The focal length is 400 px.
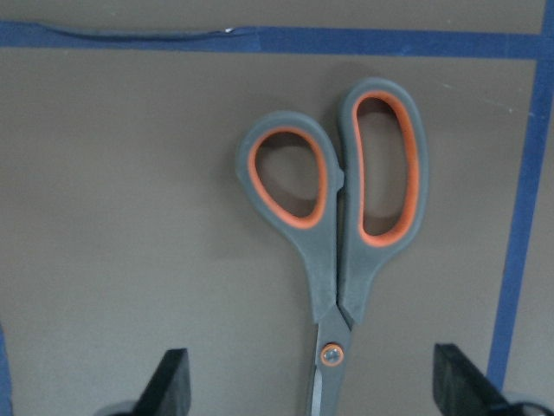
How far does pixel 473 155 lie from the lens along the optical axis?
0.175 m

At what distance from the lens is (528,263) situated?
0.188 meters

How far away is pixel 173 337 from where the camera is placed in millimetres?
186

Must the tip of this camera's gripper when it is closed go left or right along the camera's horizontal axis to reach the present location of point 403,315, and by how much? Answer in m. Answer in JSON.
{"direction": "right", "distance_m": 0.047}

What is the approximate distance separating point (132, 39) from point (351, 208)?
0.111 meters

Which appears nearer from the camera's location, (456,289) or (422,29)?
(422,29)

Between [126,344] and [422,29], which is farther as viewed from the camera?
[126,344]

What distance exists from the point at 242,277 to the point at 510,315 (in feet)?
0.428

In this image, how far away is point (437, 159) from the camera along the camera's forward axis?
0.174 m

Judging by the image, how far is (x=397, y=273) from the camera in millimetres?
185

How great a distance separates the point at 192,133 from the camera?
0.166 m

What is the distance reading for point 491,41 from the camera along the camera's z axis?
164 mm

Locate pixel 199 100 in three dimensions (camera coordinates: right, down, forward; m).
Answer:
(-0.032, -0.044, 0.163)

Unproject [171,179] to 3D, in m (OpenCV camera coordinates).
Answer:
(-0.045, -0.013, 0.170)

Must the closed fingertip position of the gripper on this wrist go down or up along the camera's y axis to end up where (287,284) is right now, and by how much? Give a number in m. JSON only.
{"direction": "up", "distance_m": 0.024}

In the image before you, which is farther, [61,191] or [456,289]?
[456,289]

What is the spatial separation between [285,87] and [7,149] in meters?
0.116

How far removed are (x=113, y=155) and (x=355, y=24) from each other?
111 millimetres

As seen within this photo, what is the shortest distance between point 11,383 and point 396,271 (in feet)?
0.613

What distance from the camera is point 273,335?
189 millimetres

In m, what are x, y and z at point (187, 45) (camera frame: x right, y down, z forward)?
(-0.036, -0.064, 0.158)

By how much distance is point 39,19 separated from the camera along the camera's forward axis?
153 mm

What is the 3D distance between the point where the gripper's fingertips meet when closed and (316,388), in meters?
0.043

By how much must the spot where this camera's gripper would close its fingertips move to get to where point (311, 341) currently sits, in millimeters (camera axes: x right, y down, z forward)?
(4, 5, 31)
